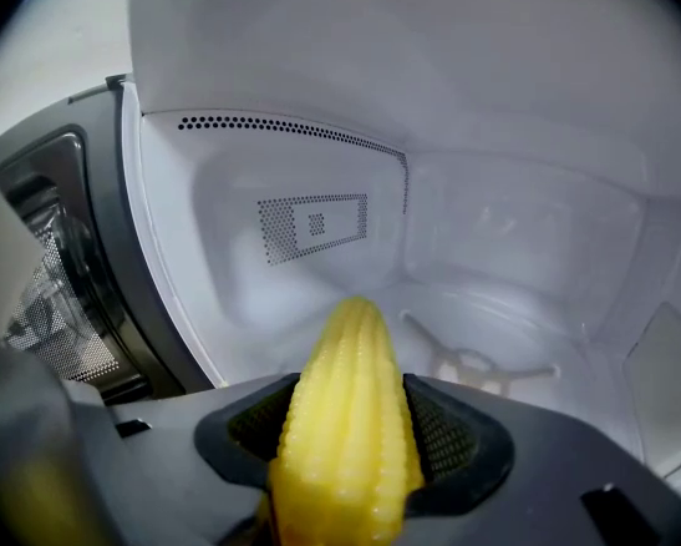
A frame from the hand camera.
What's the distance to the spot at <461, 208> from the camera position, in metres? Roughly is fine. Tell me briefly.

Seen from the camera, the spot at <461, 208> lies at a depth of 0.21 metres.

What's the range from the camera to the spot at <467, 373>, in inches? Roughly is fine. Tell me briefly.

The spot at <467, 373> sits 5 inches from the camera.

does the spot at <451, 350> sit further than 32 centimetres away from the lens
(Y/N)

N

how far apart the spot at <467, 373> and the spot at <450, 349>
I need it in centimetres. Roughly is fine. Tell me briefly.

Going straight from the spot at <467, 373> to the spot at <450, 349> covers 3 centimetres.

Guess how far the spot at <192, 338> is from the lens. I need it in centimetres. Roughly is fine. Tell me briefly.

From the lens, the spot at <192, 338> is about 10 centimetres away.

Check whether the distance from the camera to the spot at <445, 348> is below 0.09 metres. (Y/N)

N

